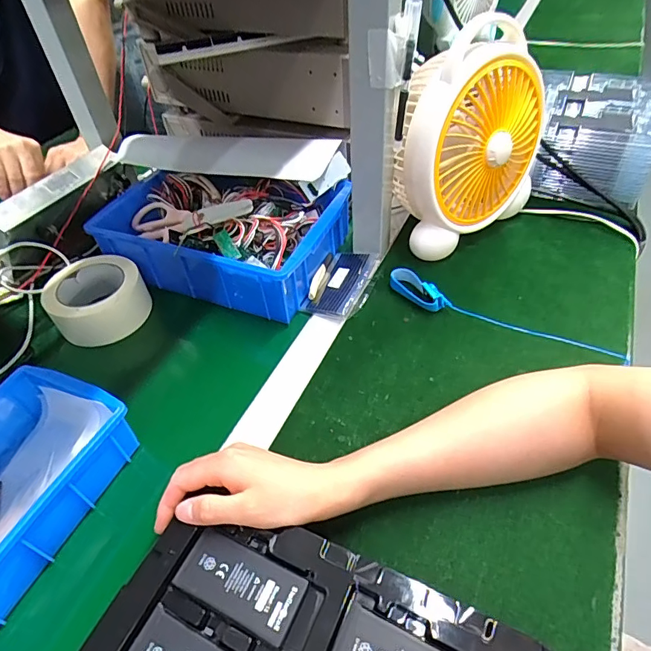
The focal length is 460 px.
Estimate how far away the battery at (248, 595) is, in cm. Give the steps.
Edge pixels: (186, 557), (294, 617)
True size ≈ 8.6 cm
Size in pixels = √((294 - 186)² + (617 - 557)²) = 124 px
Depth = focal length · true size / size in pixels = 460 · 8.6 / 124 = 31.9 cm
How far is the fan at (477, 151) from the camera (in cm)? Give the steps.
Edge pixels: (490, 10), (440, 259)
True size ≈ 31.7 cm
Size in pixels = √((490 - 440)² + (259 - 10)²) = 254 px
Depth = focal length · true size / size in pixels = 460 · 31.7 / 254 = 57.4 cm
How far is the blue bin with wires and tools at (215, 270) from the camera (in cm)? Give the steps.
Edge pixels: (84, 226), (347, 236)
True size ≈ 34.6 cm
Size in pixels = √((347 - 84)² + (236 - 226)²) = 263 px
Depth = focal length · true size / size in pixels = 460 · 34.6 / 263 = 60.5 cm
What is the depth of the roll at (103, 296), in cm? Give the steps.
Edge pixels: (53, 324), (143, 279)
True size ≈ 12.3 cm
Size in pixels = √((143 - 53)² + (324 - 279)²) = 101 px
Depth = focal length · true size / size in pixels = 460 · 12.3 / 101 = 56.0 cm
